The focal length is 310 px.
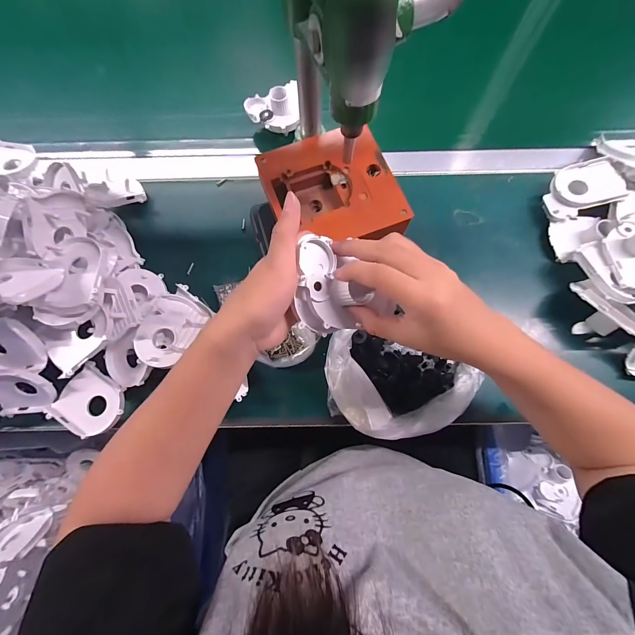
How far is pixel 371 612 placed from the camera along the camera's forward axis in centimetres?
19.7

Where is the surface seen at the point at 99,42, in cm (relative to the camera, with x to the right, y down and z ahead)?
(-69.9, -88.1, 99.1)

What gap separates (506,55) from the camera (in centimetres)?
75.0

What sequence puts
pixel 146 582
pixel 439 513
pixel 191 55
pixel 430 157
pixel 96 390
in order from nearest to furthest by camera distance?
pixel 146 582, pixel 439 513, pixel 96 390, pixel 430 157, pixel 191 55

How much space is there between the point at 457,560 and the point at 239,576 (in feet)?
0.51

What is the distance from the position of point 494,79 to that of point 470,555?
1.04 meters

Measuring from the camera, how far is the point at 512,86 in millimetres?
787

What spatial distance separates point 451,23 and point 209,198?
80.2 centimetres

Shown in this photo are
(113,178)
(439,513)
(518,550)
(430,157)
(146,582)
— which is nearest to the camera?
(146,582)

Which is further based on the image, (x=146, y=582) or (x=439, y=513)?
(x=439, y=513)

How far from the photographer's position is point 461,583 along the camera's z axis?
20.3 centimetres

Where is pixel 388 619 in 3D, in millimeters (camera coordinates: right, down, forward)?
(44, 189, 193)

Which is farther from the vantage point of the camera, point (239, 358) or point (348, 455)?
point (348, 455)

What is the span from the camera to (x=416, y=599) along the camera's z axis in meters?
0.20

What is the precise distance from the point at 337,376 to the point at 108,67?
1.34m

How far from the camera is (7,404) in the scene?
37.7cm

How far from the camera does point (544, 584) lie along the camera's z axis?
0.19 metres

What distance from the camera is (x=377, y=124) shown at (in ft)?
3.46

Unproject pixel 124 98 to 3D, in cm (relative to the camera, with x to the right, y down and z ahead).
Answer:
(-69.7, -78.9, 111.4)

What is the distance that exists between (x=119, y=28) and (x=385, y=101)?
34.66 inches

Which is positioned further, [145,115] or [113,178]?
[145,115]

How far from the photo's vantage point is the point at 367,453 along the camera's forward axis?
0.41 meters

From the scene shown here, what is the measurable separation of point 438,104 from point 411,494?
3.552 ft
